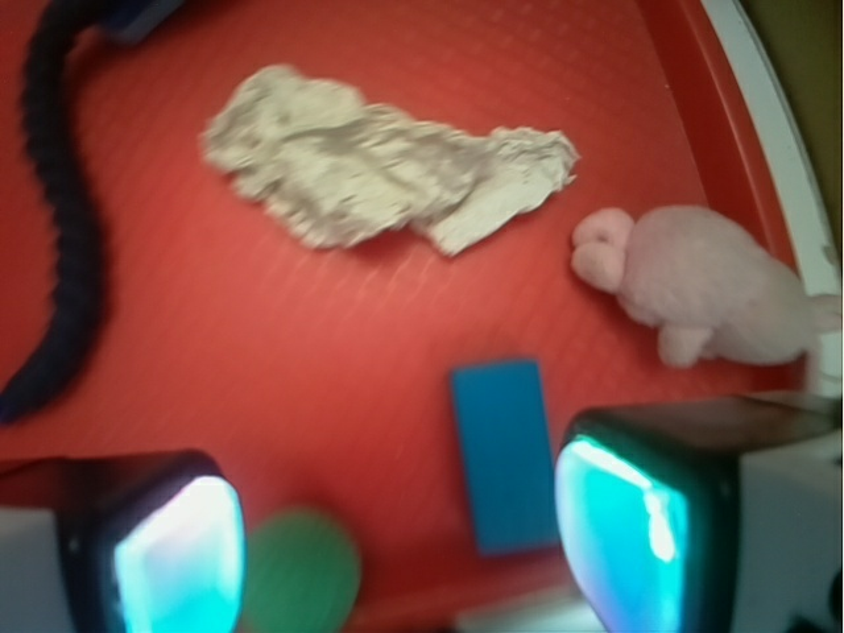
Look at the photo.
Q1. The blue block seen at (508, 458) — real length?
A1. 61 millimetres

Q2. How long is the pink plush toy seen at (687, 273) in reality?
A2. 75 millimetres

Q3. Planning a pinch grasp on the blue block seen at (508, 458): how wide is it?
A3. 28 millimetres

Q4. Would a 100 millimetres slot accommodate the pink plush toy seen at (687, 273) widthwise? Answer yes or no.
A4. yes

